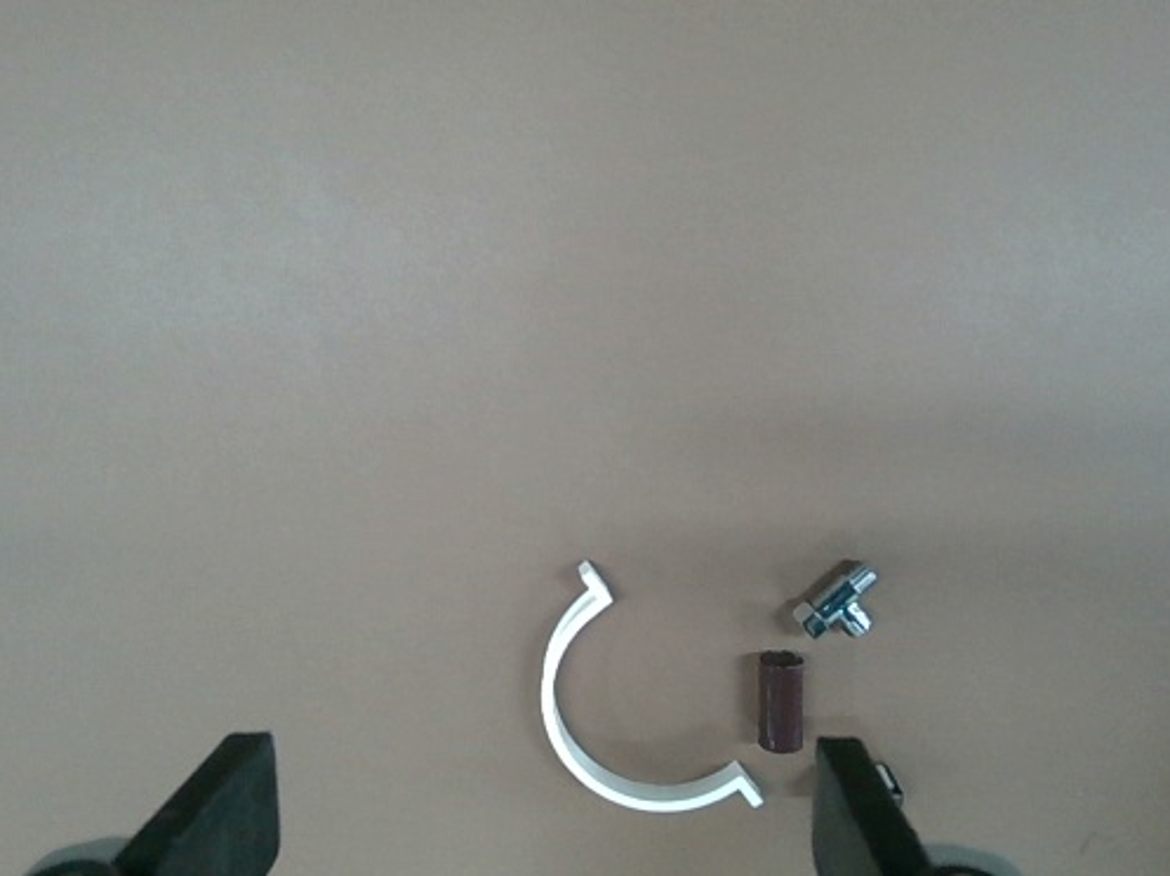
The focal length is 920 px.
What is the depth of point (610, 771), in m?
0.621
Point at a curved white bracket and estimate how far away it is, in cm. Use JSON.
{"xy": [639, 797], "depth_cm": 60.6}
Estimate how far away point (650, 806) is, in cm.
60.4
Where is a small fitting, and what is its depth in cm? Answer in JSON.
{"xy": [834, 608], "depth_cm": 59.5}
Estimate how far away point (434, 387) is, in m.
0.589
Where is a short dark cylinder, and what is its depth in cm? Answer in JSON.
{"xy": [780, 669], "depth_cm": 59.4}
